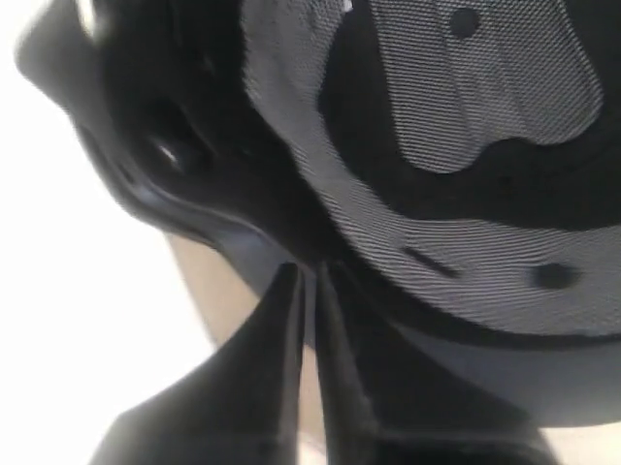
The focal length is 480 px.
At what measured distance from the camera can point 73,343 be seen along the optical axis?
0.281m

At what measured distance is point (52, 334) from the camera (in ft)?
0.930

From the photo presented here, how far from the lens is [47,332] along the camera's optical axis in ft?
0.932

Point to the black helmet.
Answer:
(456,262)

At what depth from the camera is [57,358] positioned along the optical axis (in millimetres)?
283

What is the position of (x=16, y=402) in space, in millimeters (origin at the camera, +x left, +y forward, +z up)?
(174, 288, -115)

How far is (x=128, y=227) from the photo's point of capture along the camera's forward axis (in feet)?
0.897

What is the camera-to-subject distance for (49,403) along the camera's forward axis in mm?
284

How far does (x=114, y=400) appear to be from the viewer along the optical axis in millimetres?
277

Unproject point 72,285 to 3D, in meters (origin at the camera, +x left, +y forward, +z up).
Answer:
(0.138, 0.281, -0.043)

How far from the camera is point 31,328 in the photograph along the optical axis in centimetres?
28.6
